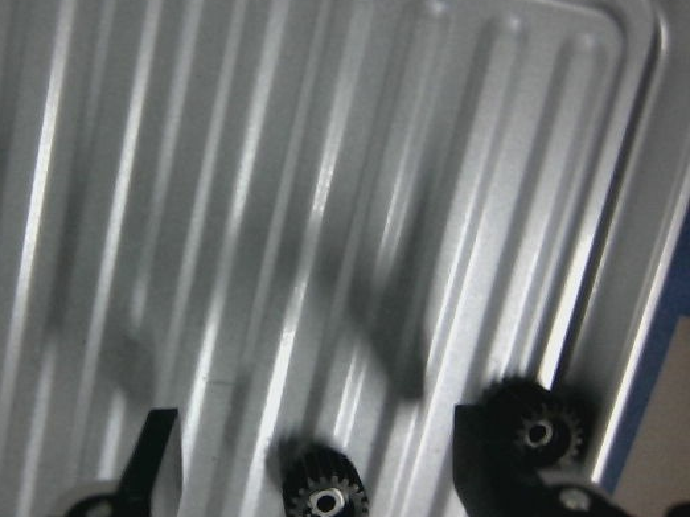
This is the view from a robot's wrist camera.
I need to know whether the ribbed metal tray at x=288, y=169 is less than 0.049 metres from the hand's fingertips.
nope
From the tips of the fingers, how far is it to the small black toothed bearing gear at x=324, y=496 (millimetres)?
approx. 16 millimetres
